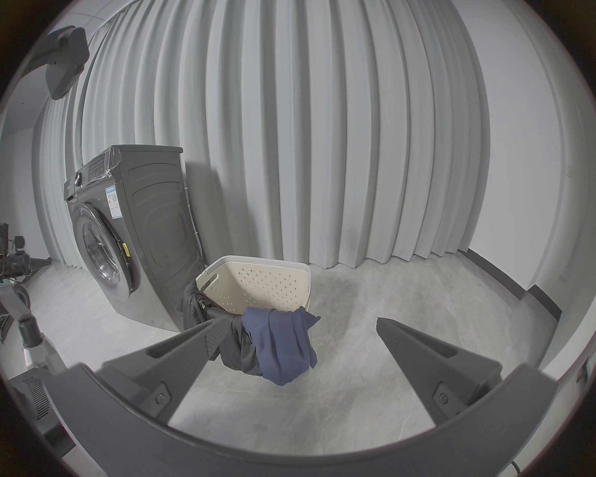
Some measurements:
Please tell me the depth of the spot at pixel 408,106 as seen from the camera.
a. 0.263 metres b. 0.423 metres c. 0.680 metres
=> c. 0.680 metres
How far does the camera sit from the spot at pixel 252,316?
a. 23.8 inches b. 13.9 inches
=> b. 13.9 inches
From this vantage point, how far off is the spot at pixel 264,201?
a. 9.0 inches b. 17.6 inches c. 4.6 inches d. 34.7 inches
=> d. 34.7 inches
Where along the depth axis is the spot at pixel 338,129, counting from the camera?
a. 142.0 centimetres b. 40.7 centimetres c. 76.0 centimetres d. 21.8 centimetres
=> c. 76.0 centimetres
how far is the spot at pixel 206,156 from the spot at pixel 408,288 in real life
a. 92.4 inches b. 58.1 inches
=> b. 58.1 inches
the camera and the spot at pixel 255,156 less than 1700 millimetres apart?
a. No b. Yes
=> b. Yes
